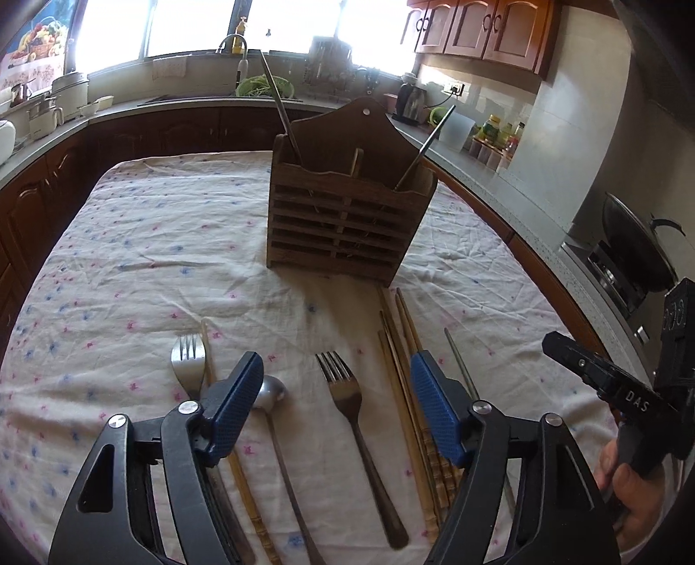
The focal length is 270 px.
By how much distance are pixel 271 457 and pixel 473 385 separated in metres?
0.195

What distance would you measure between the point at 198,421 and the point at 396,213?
227 millimetres

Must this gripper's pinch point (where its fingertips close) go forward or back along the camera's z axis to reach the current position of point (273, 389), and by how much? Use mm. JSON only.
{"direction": "forward", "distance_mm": 55}

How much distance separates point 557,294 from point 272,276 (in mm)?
518

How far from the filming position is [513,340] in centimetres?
28.1

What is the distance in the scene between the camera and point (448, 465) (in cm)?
16.2

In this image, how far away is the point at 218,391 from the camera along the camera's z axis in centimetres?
8.1

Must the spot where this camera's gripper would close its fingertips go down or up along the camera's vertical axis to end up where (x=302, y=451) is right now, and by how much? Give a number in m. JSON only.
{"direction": "down", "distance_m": 0.080}

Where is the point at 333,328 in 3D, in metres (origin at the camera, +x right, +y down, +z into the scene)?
(-0.001, 0.039, 0.244)

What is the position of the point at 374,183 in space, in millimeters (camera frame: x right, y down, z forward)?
(34, -88, 218)

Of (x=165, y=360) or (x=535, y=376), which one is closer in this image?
(x=165, y=360)

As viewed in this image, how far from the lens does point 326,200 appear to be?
9.10 inches

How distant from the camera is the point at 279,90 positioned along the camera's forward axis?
1.091m

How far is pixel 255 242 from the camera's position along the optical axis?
0.304m

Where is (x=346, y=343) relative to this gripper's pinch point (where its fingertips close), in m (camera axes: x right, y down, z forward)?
(0.011, 0.017, 0.103)

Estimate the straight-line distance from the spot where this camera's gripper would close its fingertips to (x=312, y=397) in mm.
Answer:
80

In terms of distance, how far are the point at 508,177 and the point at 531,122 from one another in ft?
0.812

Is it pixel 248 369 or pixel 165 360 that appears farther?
pixel 165 360

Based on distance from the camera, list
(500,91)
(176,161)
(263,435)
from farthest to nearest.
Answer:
(500,91)
(176,161)
(263,435)

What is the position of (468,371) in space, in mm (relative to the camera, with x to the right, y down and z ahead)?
(136, 87, 237)

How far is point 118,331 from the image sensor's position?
7.11 inches

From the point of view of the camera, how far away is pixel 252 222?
0.333m

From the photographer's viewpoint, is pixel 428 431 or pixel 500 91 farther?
pixel 500 91

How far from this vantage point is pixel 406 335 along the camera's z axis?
0.835ft

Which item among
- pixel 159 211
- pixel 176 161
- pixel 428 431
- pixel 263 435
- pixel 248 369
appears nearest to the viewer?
pixel 248 369

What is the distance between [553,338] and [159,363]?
0.976ft

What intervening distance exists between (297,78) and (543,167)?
4.577 feet
